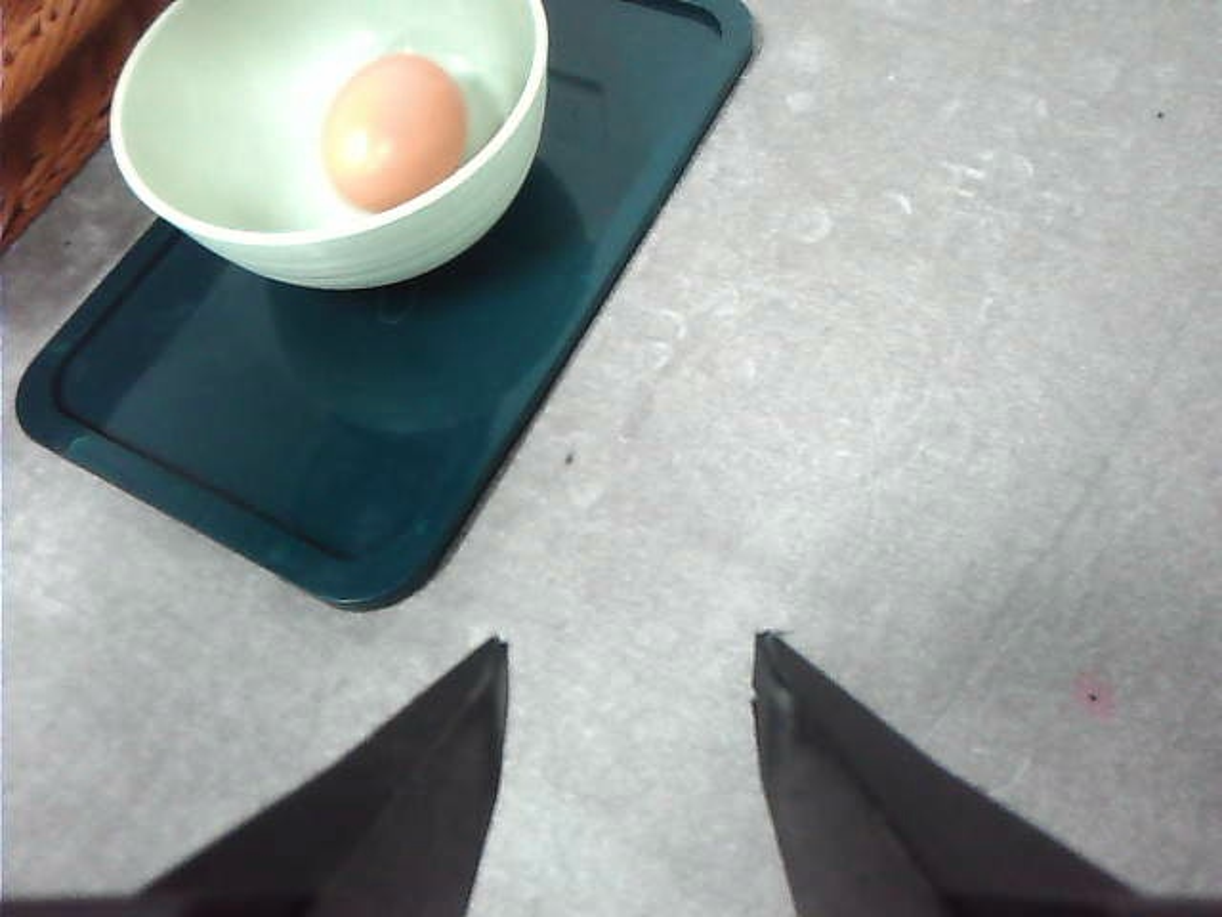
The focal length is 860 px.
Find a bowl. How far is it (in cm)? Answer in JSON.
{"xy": [226, 86], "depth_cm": 28.2}
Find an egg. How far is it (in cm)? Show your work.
Position in the image: (396, 119)
Edge pixels: (324, 163), (461, 94)
Size in the image = √((461 − 324)² + (163 − 94)²) = 153 px
True size ≈ 5.1 cm
Distance = focal length × true size / size in the image = 860 × 5.1 / 153 = 28.7 cm
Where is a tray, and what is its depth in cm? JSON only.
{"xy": [329, 430], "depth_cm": 27.6}
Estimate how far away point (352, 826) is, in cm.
7.7
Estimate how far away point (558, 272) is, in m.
0.293
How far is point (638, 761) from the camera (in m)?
0.231
